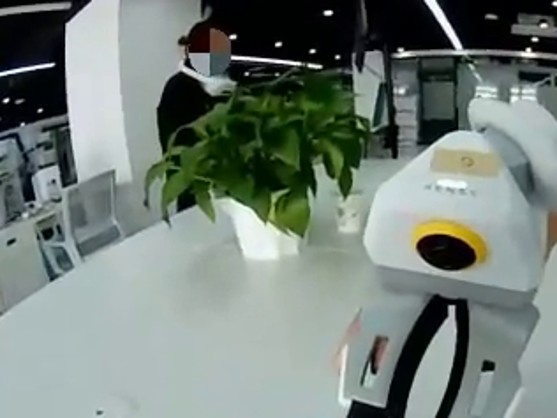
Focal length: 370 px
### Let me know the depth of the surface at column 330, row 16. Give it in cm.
about 478.0 centimeters

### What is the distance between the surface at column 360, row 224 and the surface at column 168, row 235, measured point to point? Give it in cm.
about 53.5 centimeters

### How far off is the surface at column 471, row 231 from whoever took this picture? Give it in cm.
about 11.4 centimeters

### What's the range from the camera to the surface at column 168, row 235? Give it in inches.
about 39.6 inches

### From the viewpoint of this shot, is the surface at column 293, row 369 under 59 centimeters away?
yes

